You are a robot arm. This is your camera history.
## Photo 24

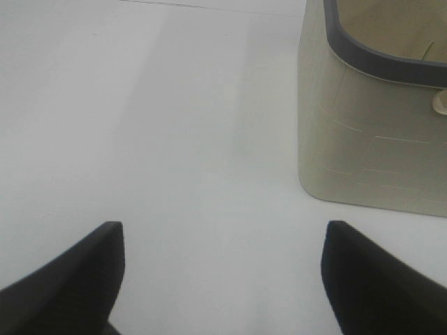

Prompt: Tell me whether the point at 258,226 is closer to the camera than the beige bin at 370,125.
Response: No.

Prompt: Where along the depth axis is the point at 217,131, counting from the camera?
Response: About 48.3 cm.

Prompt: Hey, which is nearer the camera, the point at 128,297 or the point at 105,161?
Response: The point at 128,297.

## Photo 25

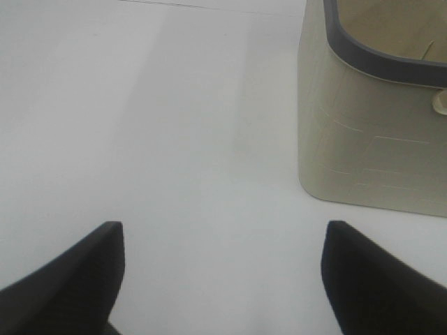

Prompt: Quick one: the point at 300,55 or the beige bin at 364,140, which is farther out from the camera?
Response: The point at 300,55.

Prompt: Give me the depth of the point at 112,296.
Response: About 10.9 cm.

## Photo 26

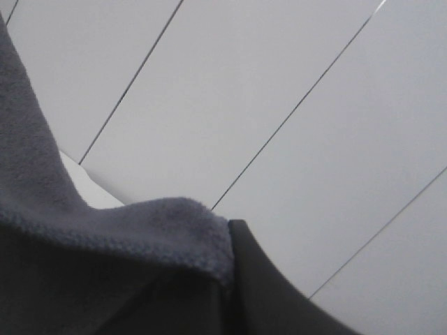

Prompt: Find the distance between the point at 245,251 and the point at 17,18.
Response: About 96.4 cm.

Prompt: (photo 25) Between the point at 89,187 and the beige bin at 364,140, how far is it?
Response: About 30.8 cm.

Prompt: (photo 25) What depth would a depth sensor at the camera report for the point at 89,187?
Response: About 41.6 cm.

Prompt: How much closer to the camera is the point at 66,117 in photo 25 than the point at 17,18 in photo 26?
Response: 35.8 cm.

